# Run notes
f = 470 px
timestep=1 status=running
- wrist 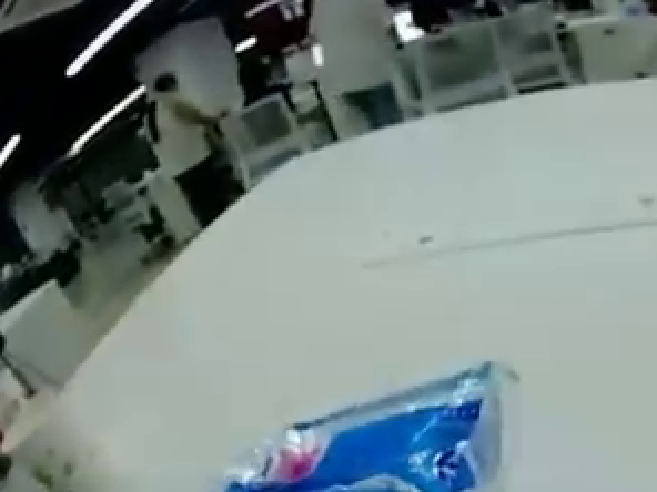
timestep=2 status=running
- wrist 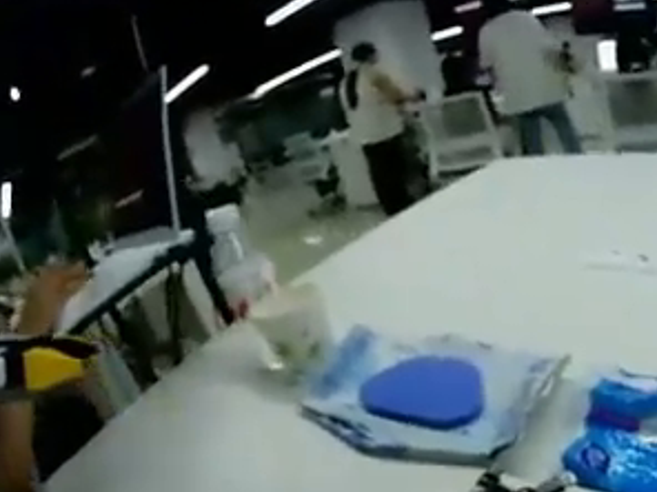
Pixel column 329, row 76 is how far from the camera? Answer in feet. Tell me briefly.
Approximately 15.3 feet.

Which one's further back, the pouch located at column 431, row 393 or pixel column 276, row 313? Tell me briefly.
Looks like pixel column 276, row 313.

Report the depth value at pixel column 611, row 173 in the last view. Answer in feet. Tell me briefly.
Approximately 2.6 feet.

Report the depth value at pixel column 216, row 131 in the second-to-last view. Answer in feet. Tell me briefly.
Approximately 10.6 feet.

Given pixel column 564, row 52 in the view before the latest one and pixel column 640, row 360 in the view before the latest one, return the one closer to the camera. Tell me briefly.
Pretty sure it's pixel column 640, row 360 in the view before the latest one.

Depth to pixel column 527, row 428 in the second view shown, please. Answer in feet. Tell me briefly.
Somewhere near 0.9 feet.

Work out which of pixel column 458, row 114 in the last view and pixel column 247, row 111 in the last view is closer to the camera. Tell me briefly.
Going with pixel column 458, row 114 in the last view.

